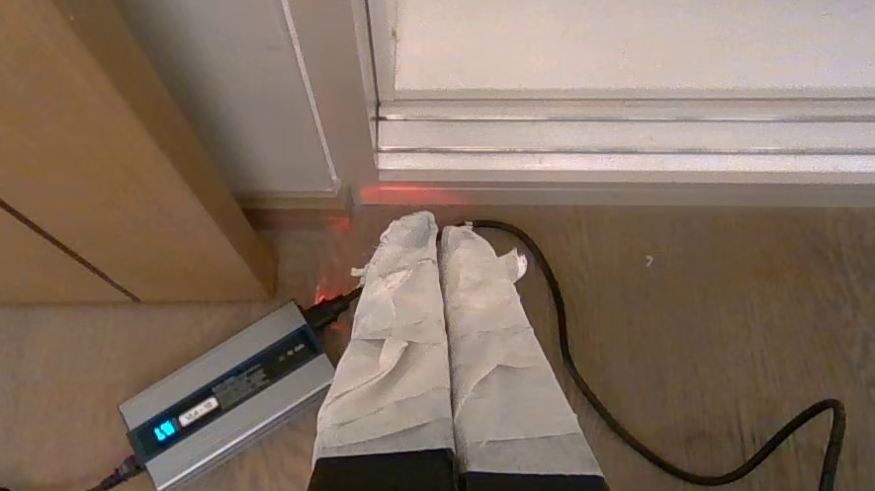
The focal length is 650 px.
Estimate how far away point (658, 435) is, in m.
0.681
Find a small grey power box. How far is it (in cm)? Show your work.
Pixel: (234, 393)
Edge pixels: (135, 455), (319, 343)
Size in the image = sqrt((319 - 135)^2 + (455 - 343)^2) = 215 px
Real size: about 22.1 cm
Distance = focal length * real size / size in the image = 650 * 22.1 / 215 = 66.8 cm
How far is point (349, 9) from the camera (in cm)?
48.4
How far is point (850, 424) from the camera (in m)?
0.673
